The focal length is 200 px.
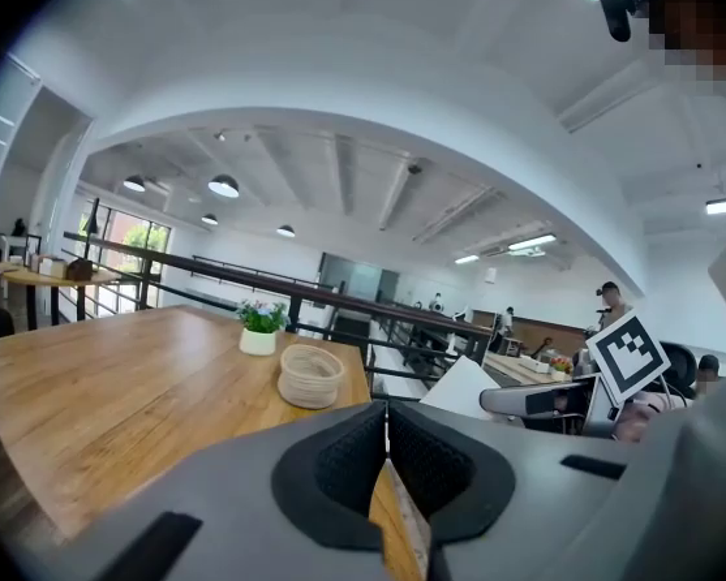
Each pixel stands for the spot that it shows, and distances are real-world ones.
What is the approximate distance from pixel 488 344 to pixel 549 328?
386.2 centimetres

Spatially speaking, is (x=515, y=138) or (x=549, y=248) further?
(x=549, y=248)

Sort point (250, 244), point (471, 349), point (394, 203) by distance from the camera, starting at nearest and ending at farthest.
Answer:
point (471, 349), point (394, 203), point (250, 244)

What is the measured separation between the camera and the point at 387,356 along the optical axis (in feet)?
10.580

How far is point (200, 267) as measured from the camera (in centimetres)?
112.8

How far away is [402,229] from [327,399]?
651.9 cm

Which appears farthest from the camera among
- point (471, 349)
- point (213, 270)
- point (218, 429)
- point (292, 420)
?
point (471, 349)

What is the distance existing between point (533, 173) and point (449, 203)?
336.1cm

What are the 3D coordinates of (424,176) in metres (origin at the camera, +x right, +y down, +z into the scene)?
(1.229, -2.394, 3.720)

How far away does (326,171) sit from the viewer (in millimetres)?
4635

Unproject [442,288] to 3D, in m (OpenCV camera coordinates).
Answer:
(2.587, -0.082, 6.156)

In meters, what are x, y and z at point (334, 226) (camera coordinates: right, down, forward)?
(-0.941, -2.098, 6.322)

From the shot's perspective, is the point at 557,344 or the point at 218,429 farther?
the point at 557,344

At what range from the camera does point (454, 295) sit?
19.645ft

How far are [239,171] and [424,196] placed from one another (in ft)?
16.677

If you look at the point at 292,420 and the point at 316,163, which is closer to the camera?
the point at 292,420

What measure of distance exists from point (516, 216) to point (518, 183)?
128.56 inches

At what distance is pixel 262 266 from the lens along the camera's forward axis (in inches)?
239.42

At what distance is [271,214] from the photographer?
20.399 ft

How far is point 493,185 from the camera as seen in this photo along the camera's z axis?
1.354 metres

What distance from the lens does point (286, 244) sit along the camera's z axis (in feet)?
20.313

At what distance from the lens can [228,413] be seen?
1.050ft

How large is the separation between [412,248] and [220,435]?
6.625 meters
